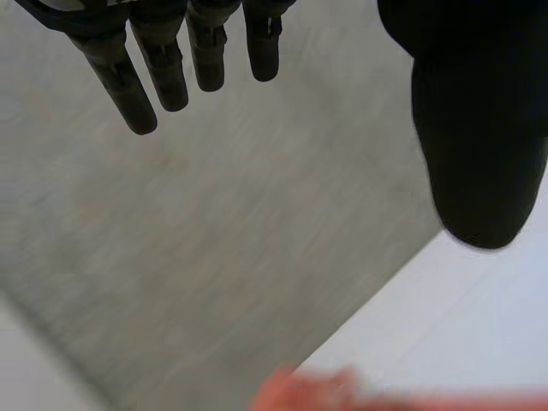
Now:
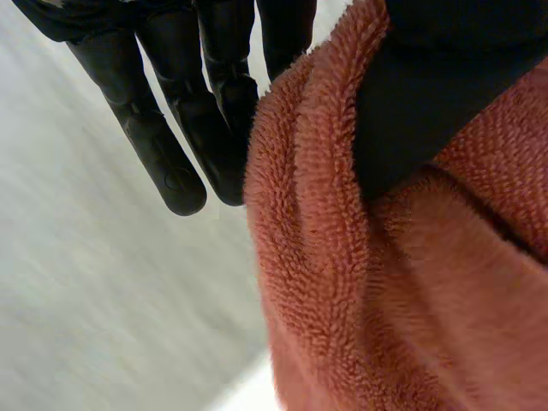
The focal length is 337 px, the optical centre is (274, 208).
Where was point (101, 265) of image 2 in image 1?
[300, 148]
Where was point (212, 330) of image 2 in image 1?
[397, 199]
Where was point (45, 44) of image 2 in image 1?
out of view
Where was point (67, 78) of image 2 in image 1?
out of view
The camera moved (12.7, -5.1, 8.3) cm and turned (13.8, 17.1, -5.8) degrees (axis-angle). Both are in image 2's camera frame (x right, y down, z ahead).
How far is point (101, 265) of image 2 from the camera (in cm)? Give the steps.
Same point in image 1: (300, 148)
Lens distortion: small
With the camera's turn undone = (300, 148) rotated by (-13.8, -17.1, 5.8) degrees = (200, 228)
Shift in x = 200 - 101 = 99 px
Pixels from centre = 200 - 274 = -74 px
Depth = (focal length · move right - pixels from centre · move ahead) / shift = (337 · 12.7 - (-74) · 8.3) / 99 = (4279.9 - (-614.2)) / 99 = 4894.1 / 99 = 49.4 cm
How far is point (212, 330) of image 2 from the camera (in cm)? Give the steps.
Same point in image 1: (397, 199)
Lens distortion: small
With the camera's turn undone = (397, 199) rotated by (-13.8, -17.1, 5.8) degrees = (289, 287)
Shift in x = 289 - 212 = 77 px
Pixels from centre = 289 - 274 = 15 px
Depth = (focal length · move right - pixels from centre · move ahead) / shift = (337 · 12.7 - 15 · 8.3) / 77 = (4279.9 - 124.5) / 77 = 4155.4 / 77 = 54.0 cm
